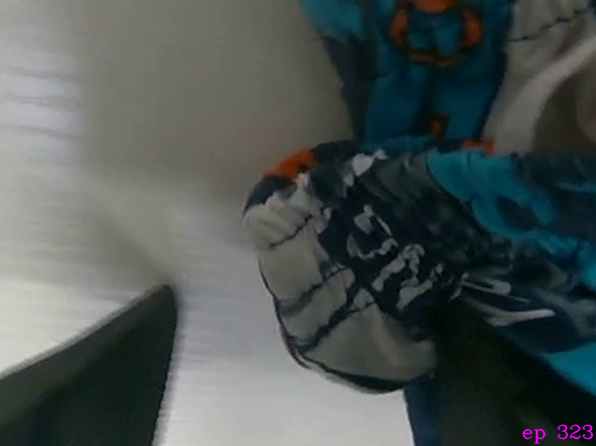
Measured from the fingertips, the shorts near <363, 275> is four centimetres away.
